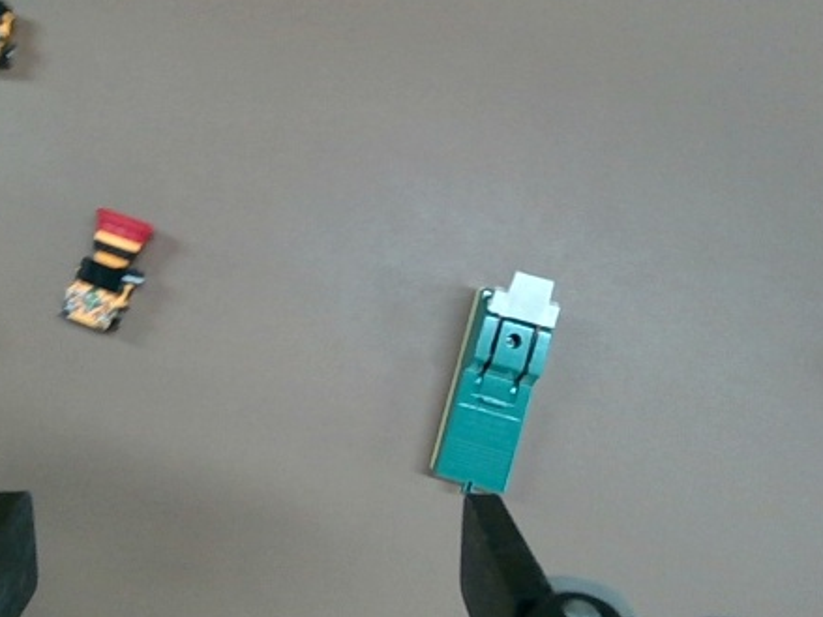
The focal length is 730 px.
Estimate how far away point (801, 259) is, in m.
0.469
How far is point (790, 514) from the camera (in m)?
0.452
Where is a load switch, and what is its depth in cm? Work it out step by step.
Location: (499, 392)
Edges: (465, 490), (525, 275)
Size in the image = sqrt((525 - 465)**2 + (490 - 275)**2) = 223 px
Actual size ~ 13.8 cm
Distance = focal length * actual size / size in the image = 730 * 13.8 / 223 = 45.2 cm
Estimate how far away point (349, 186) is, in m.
0.488
